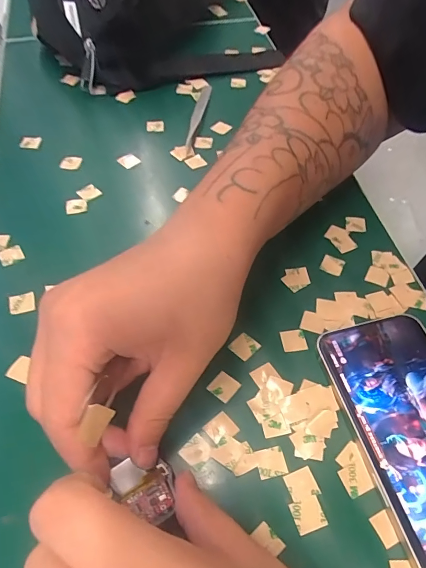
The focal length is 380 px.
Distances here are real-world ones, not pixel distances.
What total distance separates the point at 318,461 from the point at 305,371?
54mm

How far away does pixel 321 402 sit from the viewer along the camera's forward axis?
0.204 metres

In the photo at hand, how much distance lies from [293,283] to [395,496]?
0.146 m

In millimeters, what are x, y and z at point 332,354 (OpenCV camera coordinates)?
(73, 43, 219)

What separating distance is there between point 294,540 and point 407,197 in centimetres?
154.1

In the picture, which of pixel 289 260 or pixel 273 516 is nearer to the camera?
pixel 273 516

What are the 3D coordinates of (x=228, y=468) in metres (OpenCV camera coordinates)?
(0.008, 0.097, 0.185)

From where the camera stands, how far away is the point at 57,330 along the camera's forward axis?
0.149 meters

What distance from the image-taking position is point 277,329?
9.48 inches

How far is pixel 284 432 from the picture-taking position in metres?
0.196

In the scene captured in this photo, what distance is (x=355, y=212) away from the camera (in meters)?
0.303

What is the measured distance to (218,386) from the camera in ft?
0.710

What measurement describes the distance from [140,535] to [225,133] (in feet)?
1.154

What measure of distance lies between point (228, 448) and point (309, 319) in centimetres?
9.9

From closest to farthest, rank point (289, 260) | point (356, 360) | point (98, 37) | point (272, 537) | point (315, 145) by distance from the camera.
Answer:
point (272, 537) < point (356, 360) < point (315, 145) < point (289, 260) < point (98, 37)

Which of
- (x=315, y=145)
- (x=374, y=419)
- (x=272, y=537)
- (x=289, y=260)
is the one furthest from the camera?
(x=289, y=260)

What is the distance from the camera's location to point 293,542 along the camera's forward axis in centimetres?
16.2

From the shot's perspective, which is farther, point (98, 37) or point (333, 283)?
point (98, 37)

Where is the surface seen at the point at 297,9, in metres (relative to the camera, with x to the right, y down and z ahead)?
(0.212, -0.642, 1.019)

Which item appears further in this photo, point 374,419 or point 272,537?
point 374,419

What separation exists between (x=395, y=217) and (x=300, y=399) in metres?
1.461

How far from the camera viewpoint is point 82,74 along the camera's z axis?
431mm

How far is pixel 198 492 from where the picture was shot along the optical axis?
0.164 meters
